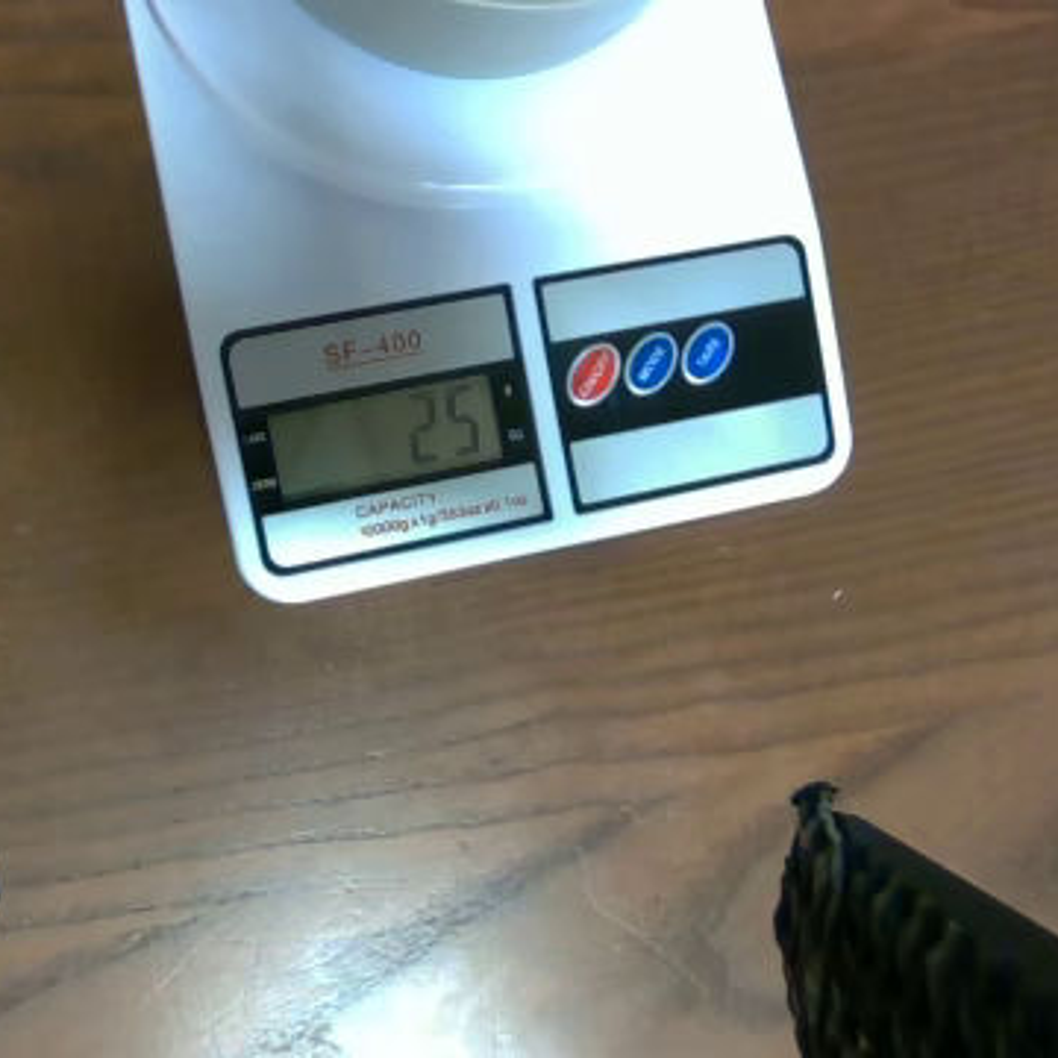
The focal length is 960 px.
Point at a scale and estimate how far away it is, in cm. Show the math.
Position in the image: (498, 260)
Edge pixels: (187, 307), (807, 187)
Size in pixels = √((807 − 187)² + (307 − 187)²) = 632 px
Physical size ≈ 15.0 cm
Depth = focal length × physical size / size in pixels = 960 × 15.0 / 632 = 22.8 cm
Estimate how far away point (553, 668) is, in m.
0.236
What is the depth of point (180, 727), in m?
0.225
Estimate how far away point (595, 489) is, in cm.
22.4
